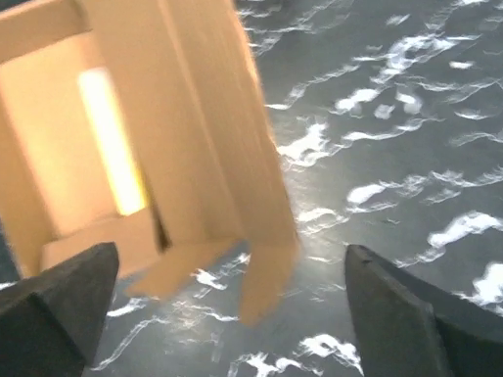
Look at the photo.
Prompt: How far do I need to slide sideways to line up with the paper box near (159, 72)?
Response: 4.2 cm left

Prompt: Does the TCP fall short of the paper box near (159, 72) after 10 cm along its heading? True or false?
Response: true

